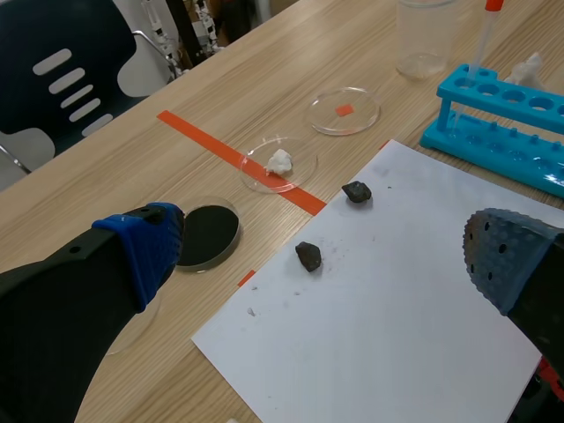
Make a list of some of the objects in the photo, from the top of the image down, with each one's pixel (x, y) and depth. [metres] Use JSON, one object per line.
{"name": "clear plastic cup", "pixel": [426, 29], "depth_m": 0.416}
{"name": "black chair", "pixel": [63, 60], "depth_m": 0.922}
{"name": "white lump", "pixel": [523, 74], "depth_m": 0.400}
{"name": "clear petri dish", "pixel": [344, 111], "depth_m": 0.443}
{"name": "blue test tube rack", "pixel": [535, 161], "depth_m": 0.328}
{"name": "white lump", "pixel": [280, 162], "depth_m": 0.389}
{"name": "clear petri dish", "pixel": [254, 175], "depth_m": 0.403}
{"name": "dark rock", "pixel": [358, 192], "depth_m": 0.338}
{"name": "clear petri dish", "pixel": [212, 226], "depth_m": 0.364}
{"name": "dark rock", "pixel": [309, 255], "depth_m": 0.304}
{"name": "white paper sheet", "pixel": [373, 312], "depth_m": 0.280}
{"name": "clear petri dish", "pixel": [140, 322], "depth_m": 0.313}

